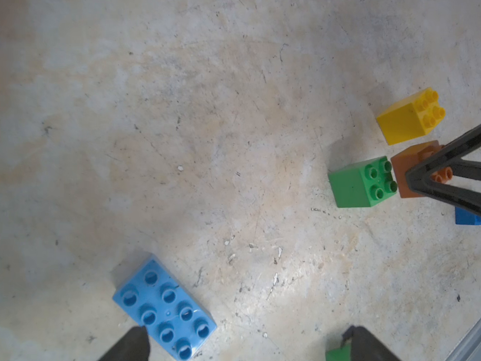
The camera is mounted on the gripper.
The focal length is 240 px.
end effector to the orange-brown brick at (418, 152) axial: 10cm
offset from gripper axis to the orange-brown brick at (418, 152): 12cm right and 4cm up
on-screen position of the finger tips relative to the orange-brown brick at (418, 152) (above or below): below
